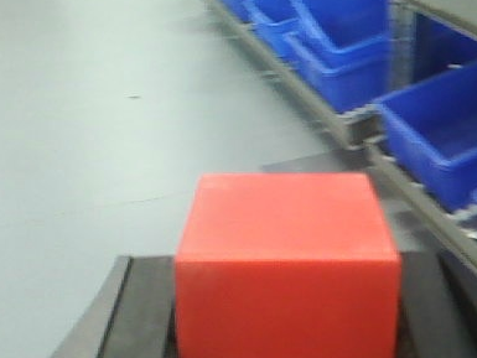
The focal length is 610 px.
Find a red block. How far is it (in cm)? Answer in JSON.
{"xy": [289, 261], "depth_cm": 9.2}
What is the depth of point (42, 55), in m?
2.916
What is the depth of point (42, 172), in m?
2.041
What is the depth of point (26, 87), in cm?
261.5
